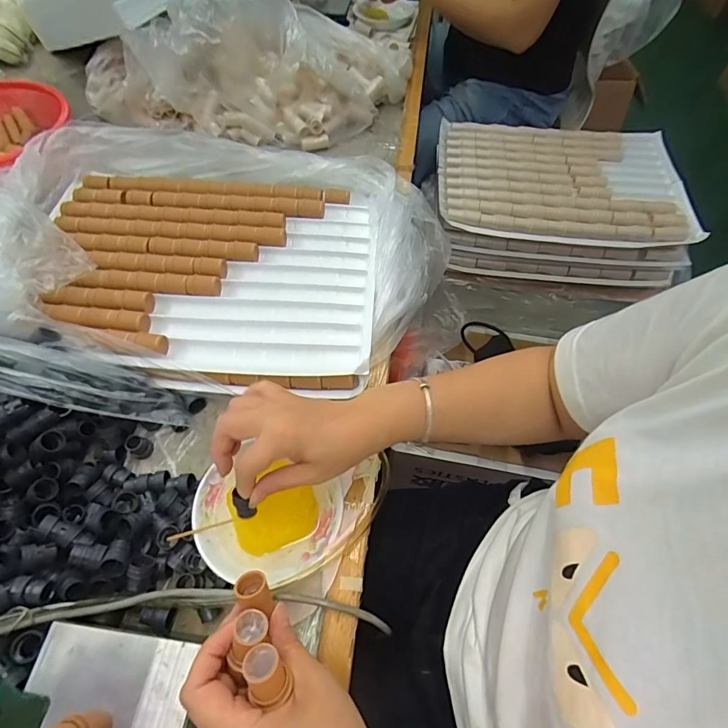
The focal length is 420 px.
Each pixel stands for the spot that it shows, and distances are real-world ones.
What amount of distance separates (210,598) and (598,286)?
2.703 ft

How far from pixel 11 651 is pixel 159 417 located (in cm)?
20.6

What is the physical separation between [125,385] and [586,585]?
42.5 cm

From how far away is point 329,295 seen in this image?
20.06 inches

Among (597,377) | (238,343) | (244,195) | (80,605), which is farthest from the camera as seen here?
(244,195)

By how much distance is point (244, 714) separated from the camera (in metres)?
0.23

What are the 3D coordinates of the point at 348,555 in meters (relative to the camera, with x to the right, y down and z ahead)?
(-0.014, 0.168, 0.372)

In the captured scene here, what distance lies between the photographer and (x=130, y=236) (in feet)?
1.76

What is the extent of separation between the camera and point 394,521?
0.47 meters

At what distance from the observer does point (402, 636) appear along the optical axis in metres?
0.42

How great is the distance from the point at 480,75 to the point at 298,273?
76.9cm

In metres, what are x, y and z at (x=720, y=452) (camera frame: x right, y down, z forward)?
(0.159, 0.039, 0.189)

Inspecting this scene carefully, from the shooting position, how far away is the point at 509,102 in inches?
37.59

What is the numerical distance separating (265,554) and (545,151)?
862 millimetres

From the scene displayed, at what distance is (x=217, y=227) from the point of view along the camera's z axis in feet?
1.79

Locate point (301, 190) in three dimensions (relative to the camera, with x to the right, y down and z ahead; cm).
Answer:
(-8.8, -24.4, 59.5)

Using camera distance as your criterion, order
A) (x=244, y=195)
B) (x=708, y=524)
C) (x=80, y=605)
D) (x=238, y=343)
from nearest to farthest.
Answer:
(x=708, y=524), (x=80, y=605), (x=238, y=343), (x=244, y=195)

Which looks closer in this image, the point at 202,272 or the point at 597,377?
the point at 597,377

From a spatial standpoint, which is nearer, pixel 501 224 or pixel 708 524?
pixel 708 524

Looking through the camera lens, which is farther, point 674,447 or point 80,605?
point 80,605

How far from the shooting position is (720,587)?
0.569 ft

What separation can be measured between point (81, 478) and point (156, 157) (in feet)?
1.54

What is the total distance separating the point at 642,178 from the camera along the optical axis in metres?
0.81
